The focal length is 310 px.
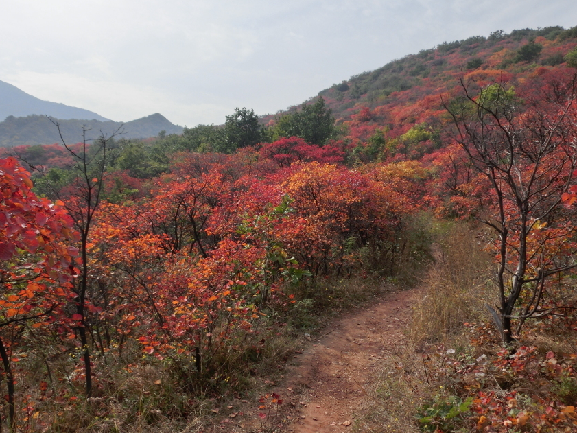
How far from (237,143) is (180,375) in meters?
21.4

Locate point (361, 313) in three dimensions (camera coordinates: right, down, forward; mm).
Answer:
(1582, 2126, 6835)

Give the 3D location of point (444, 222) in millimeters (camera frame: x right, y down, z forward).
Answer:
(6176, 255, 12625)

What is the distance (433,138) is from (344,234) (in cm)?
1532

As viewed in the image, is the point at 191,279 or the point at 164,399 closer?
the point at 164,399

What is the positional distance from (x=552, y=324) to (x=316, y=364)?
2.96m

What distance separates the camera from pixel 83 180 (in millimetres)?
17121

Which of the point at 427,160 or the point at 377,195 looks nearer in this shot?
the point at 377,195

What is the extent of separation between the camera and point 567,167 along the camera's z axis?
7.03 meters

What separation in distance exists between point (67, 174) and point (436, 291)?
2472cm

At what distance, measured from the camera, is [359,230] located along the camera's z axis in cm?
982

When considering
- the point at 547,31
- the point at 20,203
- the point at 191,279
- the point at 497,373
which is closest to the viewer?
the point at 20,203

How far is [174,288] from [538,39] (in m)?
46.3

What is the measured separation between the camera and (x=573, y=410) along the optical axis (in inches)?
88.6

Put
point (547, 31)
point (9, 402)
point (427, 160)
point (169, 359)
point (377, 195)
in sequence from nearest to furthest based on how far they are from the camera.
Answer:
point (9, 402) → point (169, 359) → point (377, 195) → point (427, 160) → point (547, 31)

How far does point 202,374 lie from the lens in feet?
12.4

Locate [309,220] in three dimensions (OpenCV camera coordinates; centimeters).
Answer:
(48, 10, 745)

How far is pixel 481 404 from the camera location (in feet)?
8.62

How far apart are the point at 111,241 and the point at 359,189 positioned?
705 cm

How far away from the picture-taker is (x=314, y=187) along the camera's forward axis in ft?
29.5

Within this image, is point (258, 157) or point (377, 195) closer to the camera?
point (377, 195)

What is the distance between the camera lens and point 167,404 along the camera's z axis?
339 cm

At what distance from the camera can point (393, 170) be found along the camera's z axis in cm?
1510
